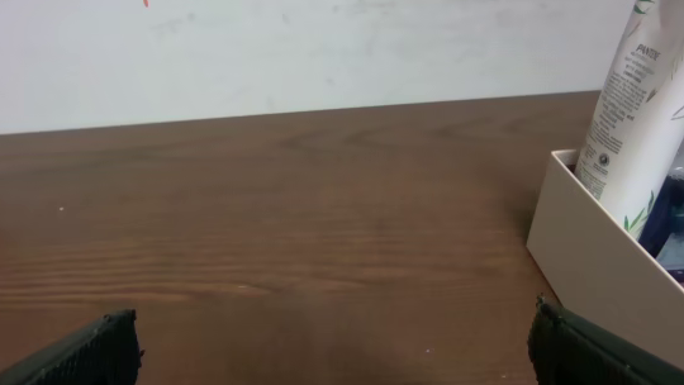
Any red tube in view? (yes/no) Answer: no
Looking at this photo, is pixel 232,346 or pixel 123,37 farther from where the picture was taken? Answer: pixel 123,37
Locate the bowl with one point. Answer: The camera can't see the bowl from here.
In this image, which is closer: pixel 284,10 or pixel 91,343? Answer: pixel 91,343
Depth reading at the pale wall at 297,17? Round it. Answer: 53cm
